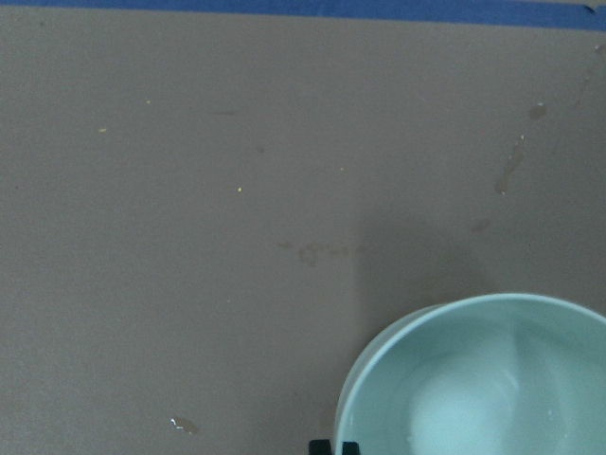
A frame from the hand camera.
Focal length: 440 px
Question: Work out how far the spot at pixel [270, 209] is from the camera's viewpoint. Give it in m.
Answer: 0.171 m.

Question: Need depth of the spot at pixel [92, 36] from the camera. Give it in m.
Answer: 0.164 m.

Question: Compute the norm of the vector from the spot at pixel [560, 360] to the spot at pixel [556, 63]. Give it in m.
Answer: 0.118 m.

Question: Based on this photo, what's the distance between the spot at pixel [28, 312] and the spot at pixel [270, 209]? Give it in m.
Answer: 0.100 m.

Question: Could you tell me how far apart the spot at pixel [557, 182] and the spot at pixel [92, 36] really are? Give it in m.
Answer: 0.190 m.

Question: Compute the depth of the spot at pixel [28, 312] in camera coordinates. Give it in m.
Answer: 0.168 m.

